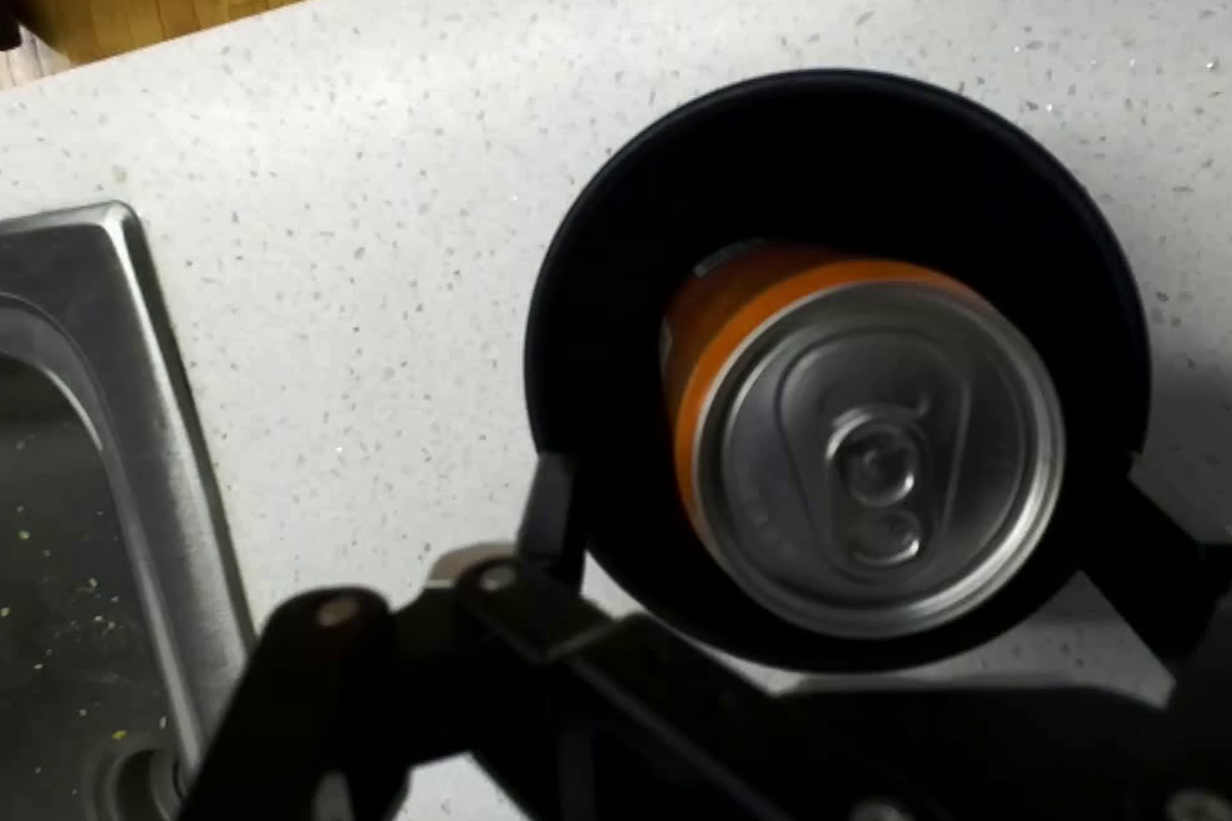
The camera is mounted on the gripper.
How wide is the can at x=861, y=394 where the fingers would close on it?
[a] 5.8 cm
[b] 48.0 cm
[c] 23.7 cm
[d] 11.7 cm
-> a
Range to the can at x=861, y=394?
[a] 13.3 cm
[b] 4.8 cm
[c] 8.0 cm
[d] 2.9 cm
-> a
